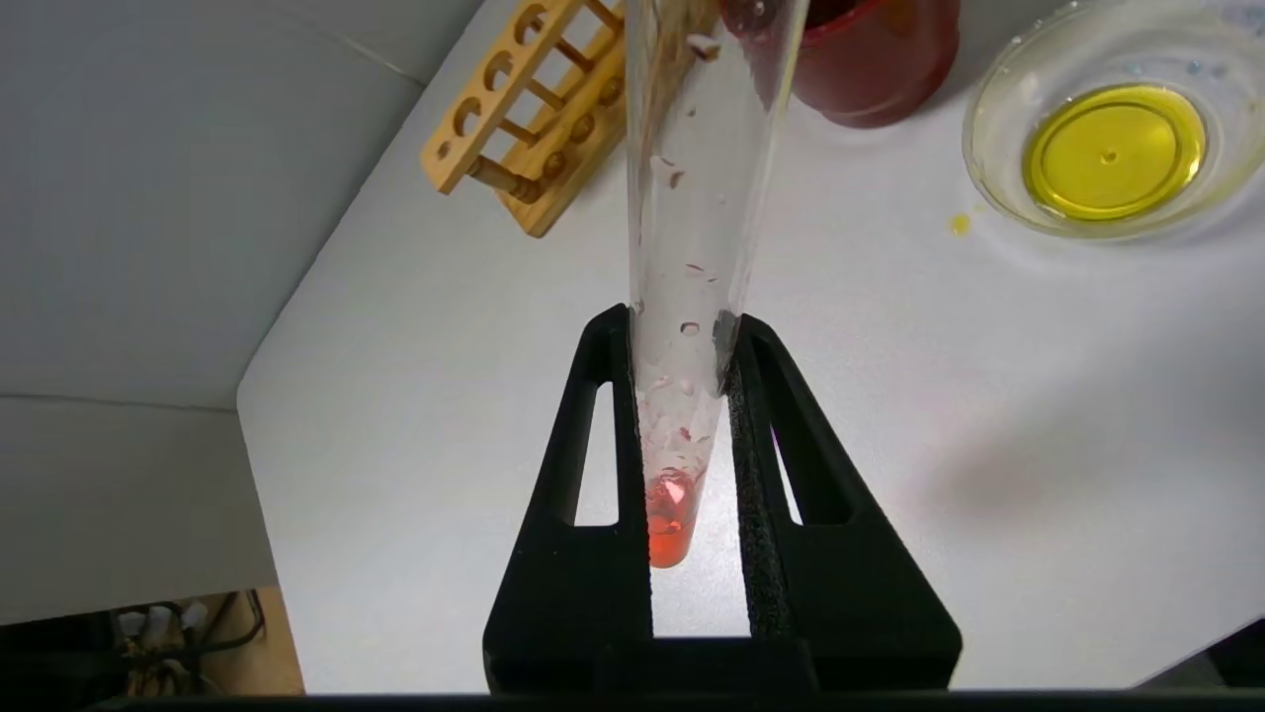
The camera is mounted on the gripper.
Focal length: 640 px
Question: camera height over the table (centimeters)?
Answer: 29.9 cm

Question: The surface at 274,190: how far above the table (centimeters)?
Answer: 6.6 cm

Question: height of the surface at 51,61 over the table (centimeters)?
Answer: 22.5 cm

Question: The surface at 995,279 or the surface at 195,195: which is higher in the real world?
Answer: the surface at 195,195

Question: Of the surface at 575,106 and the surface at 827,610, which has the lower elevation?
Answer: the surface at 575,106

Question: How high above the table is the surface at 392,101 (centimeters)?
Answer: 1.8 cm

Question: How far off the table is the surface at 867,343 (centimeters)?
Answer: 0.0 cm

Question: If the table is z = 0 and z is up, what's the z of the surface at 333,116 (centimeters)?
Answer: 5.3 cm

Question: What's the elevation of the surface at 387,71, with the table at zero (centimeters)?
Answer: 3.5 cm

